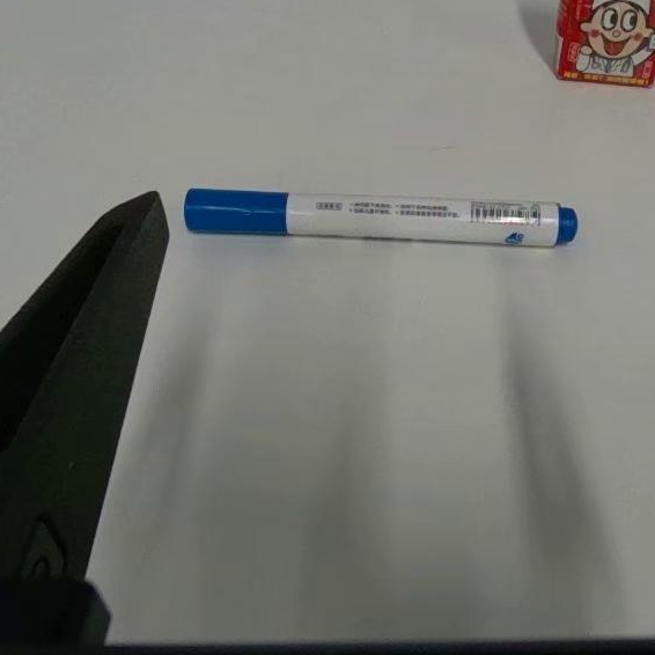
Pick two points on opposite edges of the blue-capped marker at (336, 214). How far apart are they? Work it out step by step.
Physical size ~ 14.3 cm
Edge pixels: (184, 208), (576, 226)
Apparent size = sqrt((576 - 184)**2 + (226 - 208)**2) = 392 px
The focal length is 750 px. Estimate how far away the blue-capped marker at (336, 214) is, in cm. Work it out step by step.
Distance = focal length * physical size / apparent size = 750 * 14.3 / 392 = 27.4 cm
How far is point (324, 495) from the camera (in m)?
0.201
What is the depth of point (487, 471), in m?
0.208
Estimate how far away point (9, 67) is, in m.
0.373
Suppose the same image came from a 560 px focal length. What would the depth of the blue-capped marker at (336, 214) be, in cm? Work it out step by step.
Distance = focal length * physical size / apparent size = 560 * 14.3 / 392 = 20.4 cm
